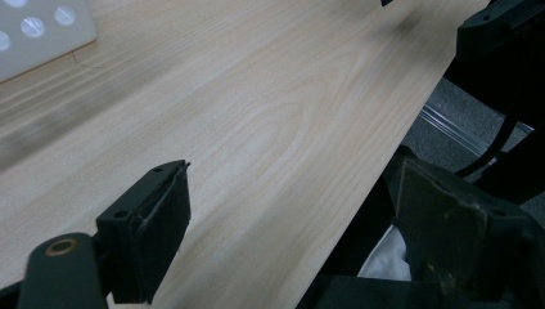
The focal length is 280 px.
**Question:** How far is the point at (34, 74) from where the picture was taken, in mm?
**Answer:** 139 millimetres

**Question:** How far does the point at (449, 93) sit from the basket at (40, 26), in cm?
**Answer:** 138.4 centimetres

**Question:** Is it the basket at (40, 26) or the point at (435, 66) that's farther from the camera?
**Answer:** the point at (435, 66)

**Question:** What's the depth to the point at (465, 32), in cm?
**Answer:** 14.0 centimetres

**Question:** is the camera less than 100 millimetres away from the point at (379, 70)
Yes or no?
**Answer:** no

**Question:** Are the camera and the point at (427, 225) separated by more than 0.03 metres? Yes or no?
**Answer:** yes

